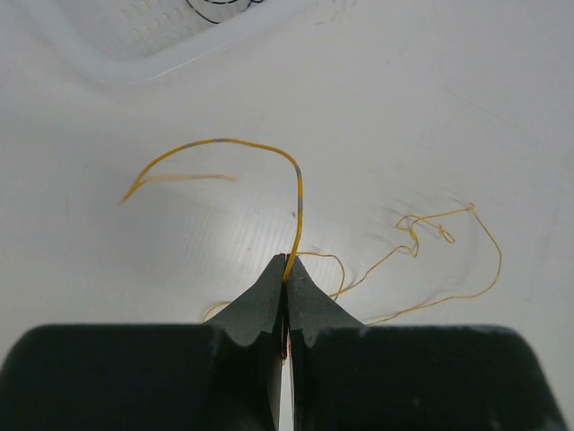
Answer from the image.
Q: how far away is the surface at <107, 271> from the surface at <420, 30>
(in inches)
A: 14.3 in
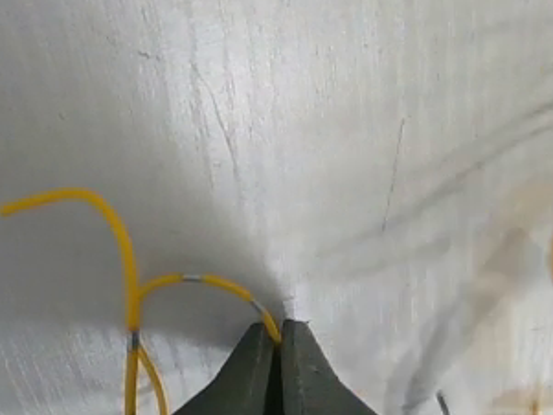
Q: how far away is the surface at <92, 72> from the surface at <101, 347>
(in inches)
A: 2.0 in
